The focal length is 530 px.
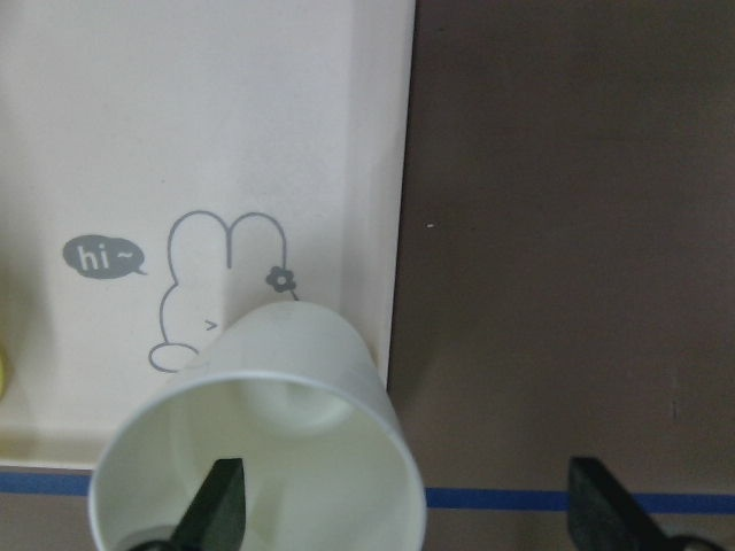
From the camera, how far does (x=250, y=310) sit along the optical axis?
19.8 cm

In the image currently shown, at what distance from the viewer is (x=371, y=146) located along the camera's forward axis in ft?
0.60

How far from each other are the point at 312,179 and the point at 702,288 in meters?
0.15

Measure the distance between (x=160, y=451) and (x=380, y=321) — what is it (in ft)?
0.28

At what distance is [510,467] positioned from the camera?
221 millimetres

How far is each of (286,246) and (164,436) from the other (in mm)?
74

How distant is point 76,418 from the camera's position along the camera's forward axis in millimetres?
208

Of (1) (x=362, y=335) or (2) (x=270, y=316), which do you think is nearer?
(2) (x=270, y=316)

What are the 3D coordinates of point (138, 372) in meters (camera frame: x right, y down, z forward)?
(-0.088, 0.036, 0.203)

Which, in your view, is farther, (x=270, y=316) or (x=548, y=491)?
(x=548, y=491)

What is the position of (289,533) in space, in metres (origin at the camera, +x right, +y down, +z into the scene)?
(-0.024, 0.077, 0.161)

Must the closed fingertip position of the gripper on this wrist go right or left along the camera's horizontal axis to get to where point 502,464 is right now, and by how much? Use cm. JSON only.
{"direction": "right", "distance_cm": 4.2}

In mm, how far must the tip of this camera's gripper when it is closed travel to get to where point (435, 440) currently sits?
58

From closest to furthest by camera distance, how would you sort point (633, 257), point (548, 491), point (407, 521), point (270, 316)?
point (407, 521) < point (270, 316) < point (633, 257) < point (548, 491)

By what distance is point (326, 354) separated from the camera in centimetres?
13.9

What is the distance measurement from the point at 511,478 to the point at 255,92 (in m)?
0.18

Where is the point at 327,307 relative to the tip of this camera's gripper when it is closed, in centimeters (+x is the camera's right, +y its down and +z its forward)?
(-2.8, -4.7, 3.8)

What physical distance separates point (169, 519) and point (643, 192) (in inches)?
7.38

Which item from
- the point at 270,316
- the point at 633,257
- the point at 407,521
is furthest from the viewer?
the point at 633,257

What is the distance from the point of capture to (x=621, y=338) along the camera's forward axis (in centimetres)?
20.6

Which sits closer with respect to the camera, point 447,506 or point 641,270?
point 641,270

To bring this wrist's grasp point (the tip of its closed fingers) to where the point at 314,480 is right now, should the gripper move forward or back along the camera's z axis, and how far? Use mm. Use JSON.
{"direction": "forward", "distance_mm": 21}

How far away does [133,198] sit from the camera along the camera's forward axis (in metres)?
0.18

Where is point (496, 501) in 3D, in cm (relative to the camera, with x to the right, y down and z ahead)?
(5.3, 9.4, 22.4)

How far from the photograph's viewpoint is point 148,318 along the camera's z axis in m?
0.20

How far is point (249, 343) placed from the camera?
141mm

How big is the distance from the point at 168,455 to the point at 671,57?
0.21 m
